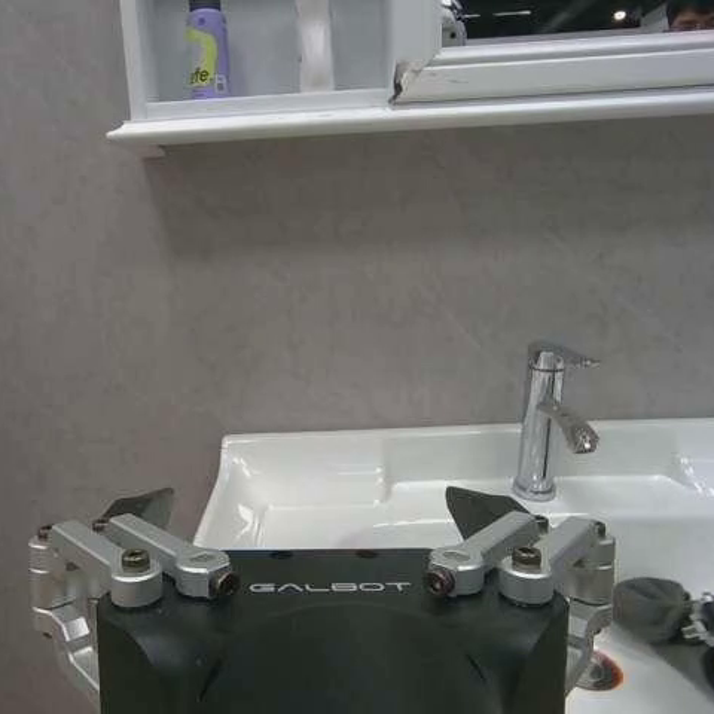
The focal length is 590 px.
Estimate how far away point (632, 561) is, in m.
0.659
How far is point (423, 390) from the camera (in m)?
0.762
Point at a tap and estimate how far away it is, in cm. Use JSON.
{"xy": [543, 408], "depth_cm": 66.3}
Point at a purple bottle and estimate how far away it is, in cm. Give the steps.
Location: (207, 33)
Endpoints: (191, 50), (226, 48)
Size in pixels = sqrt((226 - 191)^2 + (50 - 48)^2) = 35 px
Real size: about 3.8 cm
Depth = focal length * real size / size in pixels = 590 * 3.8 / 35 = 64.1 cm
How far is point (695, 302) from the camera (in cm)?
72.4
